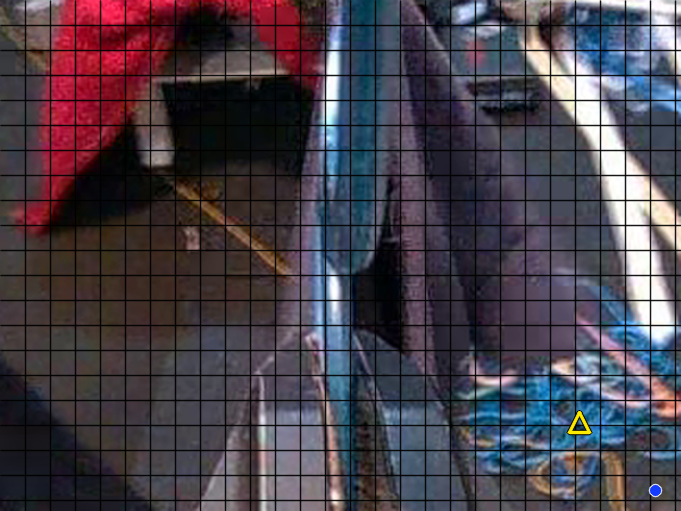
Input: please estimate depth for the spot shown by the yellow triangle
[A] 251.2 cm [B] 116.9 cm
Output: [B]
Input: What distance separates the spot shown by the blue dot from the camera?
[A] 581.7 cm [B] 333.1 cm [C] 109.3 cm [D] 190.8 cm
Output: [C]
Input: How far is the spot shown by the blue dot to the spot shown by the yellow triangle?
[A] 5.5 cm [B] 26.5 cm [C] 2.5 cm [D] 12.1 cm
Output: [D]
